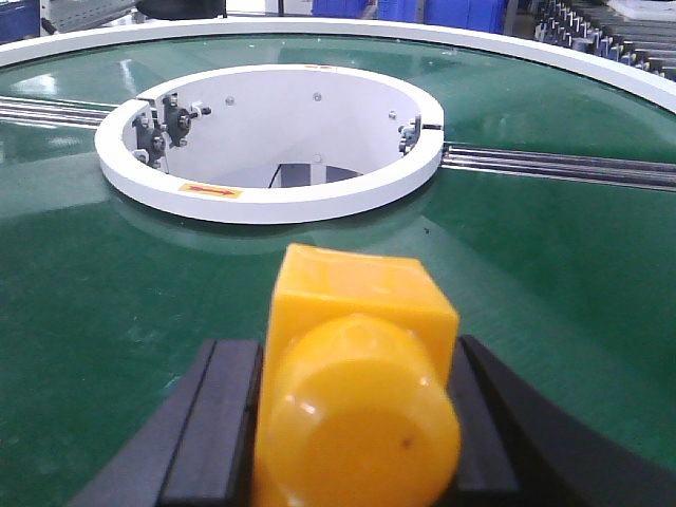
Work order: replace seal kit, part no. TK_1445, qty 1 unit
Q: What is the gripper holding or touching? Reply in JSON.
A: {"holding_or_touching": "an orange-yellow object with a rounded near end"}
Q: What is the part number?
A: The part number is TK_1445.
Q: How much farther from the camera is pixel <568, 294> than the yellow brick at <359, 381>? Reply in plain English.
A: With the yellow brick at <359, 381> set to zero depth, pixel <568, 294> sits at 0.493 m.
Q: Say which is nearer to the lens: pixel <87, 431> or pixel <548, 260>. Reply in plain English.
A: Comparing pixel <87, 431> and pixel <548, 260>, the smaller distance from the camera belongs to pixel <87, 431>.
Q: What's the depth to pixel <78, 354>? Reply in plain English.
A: From where the picture was taken, pixel <78, 354> is about 0.488 m away.
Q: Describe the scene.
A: A bright orange-yellow object is close to the camera, with dark gripper parts on either side of it. Behind it is a dark green surface with a white ring-shaped opening that has dark metal fittings inside. A curved white rim and some blue items are visible at the top.
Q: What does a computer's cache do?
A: A cache keeps frequently used data close at hand so it can be accessed faster.
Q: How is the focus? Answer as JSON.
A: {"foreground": "blurry", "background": "sharper"}
